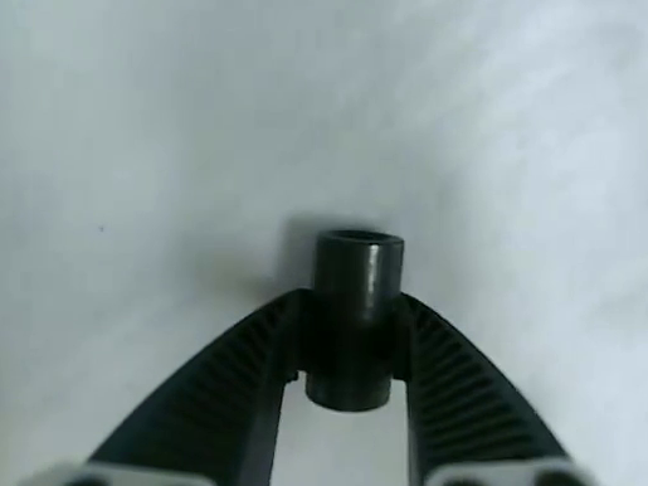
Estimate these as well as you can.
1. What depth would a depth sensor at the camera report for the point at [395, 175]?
about 11.7 cm
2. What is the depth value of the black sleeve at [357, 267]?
about 11.1 cm
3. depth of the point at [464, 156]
about 11.4 cm
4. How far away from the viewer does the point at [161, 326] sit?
about 13.0 cm
